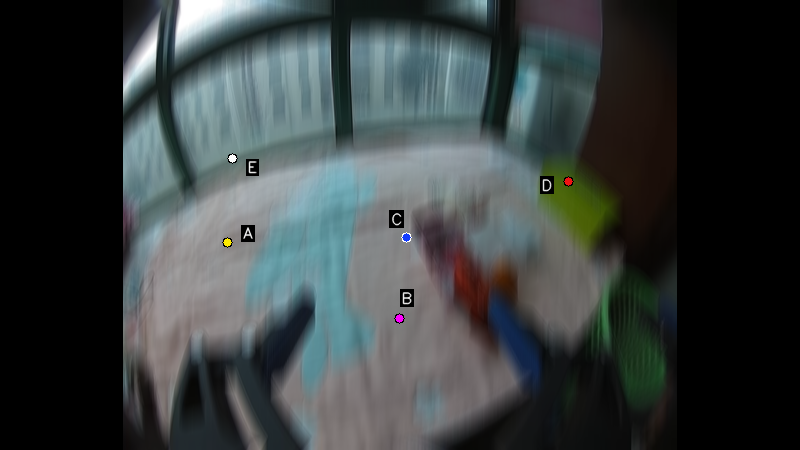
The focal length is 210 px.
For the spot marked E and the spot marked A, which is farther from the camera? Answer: The spot marked E is further.
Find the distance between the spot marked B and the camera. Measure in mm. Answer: I'd estimate 256 mm.
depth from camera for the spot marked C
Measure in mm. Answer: Depth: 359 mm.
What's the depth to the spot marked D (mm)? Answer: Around 369 mm.
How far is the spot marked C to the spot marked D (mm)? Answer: Roughly 402 mm.
